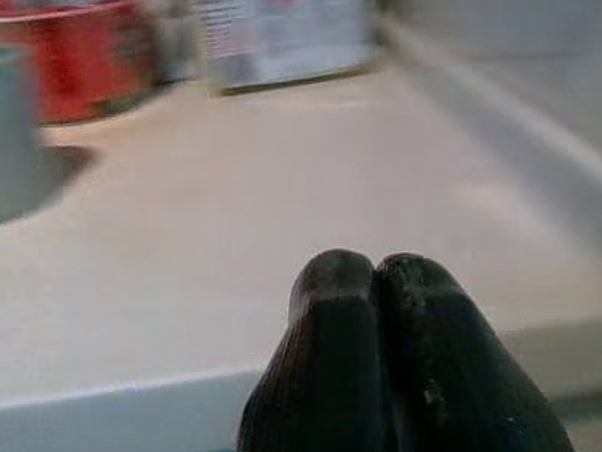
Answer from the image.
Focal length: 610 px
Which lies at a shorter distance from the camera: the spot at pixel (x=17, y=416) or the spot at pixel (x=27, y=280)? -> the spot at pixel (x=17, y=416)
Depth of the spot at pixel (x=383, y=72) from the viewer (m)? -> 0.490 m
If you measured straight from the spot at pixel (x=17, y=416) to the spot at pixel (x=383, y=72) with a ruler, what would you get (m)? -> 0.380 m
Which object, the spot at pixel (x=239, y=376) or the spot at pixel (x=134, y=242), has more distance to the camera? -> the spot at pixel (x=134, y=242)
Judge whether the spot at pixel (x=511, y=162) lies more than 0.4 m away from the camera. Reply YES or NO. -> NO
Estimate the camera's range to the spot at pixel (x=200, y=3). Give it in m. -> 0.458 m
